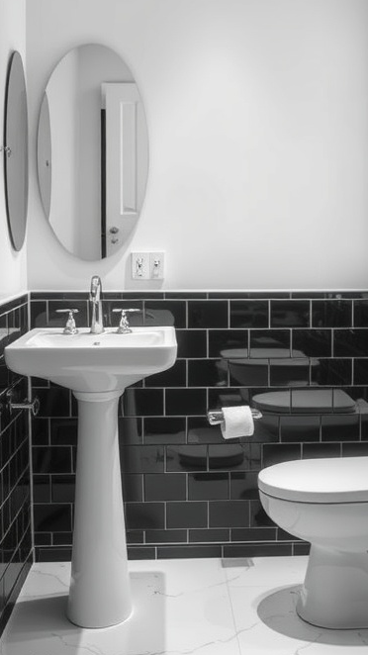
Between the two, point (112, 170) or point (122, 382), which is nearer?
point (122, 382)

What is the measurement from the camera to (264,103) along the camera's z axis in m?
3.17

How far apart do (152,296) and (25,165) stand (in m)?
0.68

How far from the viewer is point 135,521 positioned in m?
3.28

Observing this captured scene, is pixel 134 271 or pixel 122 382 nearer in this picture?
pixel 122 382

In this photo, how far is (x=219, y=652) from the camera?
101 inches

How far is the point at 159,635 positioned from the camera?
267 cm

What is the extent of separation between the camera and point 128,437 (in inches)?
128

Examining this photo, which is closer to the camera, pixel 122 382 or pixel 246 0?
pixel 122 382

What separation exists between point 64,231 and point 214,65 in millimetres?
842

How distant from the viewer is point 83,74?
314cm

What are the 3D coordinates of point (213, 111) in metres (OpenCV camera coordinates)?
(0.11, -0.82, 3.17)

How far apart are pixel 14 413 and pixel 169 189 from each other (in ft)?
3.30

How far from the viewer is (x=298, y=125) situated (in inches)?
125

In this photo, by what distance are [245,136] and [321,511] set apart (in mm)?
1436

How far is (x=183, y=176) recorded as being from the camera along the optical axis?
10.5 ft

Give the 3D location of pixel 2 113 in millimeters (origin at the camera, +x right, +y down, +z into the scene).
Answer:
(-596, -704, 2774)

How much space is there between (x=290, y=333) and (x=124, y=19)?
134 cm

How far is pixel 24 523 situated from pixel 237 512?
0.80 meters

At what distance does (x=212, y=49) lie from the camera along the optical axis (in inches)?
124

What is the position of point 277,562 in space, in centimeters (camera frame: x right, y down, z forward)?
(36, 89, 325)
